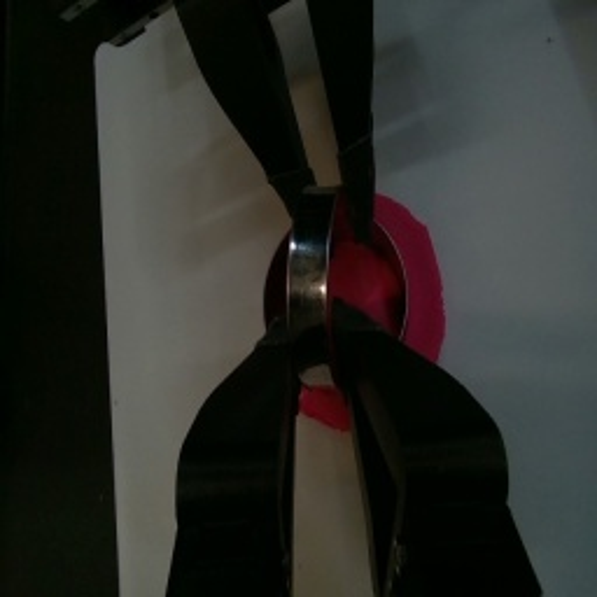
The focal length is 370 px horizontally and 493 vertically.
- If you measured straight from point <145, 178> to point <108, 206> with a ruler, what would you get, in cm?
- Roughly 2.7 cm.
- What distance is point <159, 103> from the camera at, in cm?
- Approximately 19.9 cm.
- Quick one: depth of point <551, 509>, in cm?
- Roughly 13.6 cm from the viewpoint.
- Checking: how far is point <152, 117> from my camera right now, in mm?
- The depth is 200 mm.
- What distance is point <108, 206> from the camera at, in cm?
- It's 20.5 cm away.
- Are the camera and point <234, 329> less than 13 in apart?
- Yep
